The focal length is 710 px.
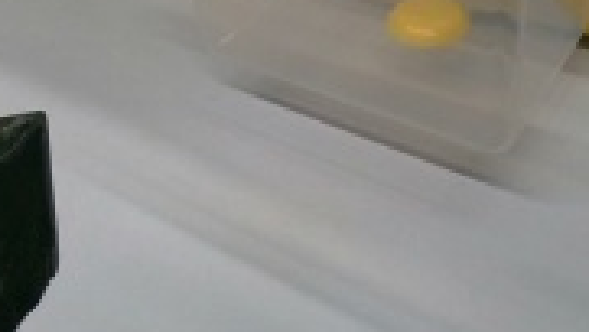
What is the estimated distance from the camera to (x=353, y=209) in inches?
8.50

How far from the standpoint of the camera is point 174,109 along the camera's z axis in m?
0.264

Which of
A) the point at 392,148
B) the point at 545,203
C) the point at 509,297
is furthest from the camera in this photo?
the point at 392,148

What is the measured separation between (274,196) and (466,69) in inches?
2.92

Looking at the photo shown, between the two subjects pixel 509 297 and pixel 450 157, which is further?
pixel 450 157

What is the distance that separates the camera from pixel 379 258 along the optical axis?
0.202 metres

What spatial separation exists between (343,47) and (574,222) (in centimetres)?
8.3

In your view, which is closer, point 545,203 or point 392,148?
point 545,203

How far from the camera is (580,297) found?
0.184 metres

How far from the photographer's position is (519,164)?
221 mm

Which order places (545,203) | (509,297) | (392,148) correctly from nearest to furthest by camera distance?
(509,297) → (545,203) → (392,148)

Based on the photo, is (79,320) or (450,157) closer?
(79,320)

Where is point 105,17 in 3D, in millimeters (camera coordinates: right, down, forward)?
(-85, -67, 319)

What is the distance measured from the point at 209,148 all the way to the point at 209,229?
37 millimetres

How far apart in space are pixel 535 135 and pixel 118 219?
0.137 m

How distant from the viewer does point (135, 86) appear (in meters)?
0.277

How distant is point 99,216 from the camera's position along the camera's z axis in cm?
22.9

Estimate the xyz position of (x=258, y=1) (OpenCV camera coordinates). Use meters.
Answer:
(-0.011, -0.051, 0.215)

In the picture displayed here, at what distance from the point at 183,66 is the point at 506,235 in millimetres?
145

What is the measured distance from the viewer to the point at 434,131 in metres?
0.206

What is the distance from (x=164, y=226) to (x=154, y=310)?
0.031m

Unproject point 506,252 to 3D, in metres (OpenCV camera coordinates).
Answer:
(0.059, 0.024, 0.197)

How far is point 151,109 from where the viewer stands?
0.872 feet
